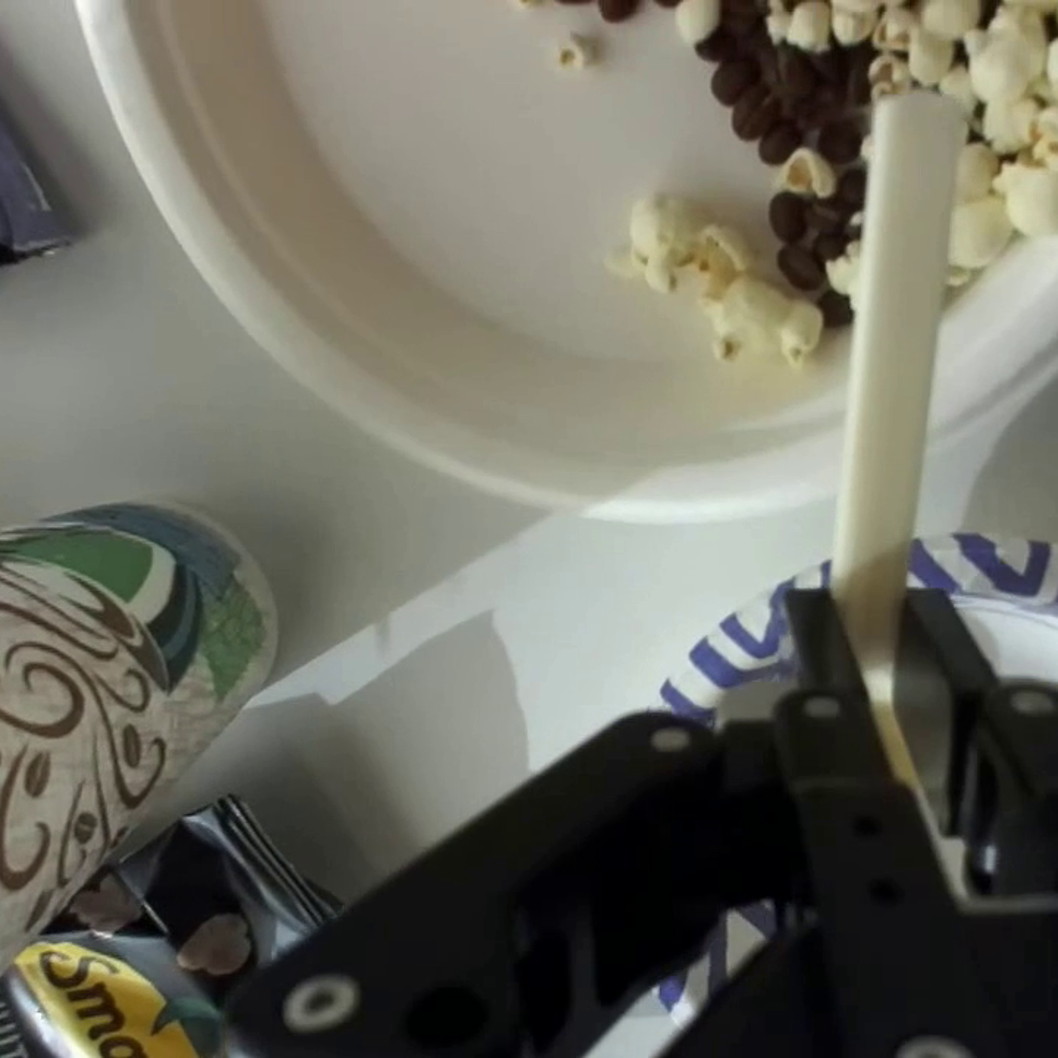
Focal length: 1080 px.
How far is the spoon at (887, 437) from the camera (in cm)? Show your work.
Real size ≈ 1.2 cm
Edge pixels: (845, 435), (927, 440)
Size in the image = sqrt((927 - 845)^2 + (440 - 435)^2) = 82 px
Depth = focal length * real size / size in the image = 1080 * 1.2 / 82 = 15.8 cm
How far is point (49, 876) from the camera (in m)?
0.186
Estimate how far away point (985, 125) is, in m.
0.198
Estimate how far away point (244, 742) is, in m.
0.291
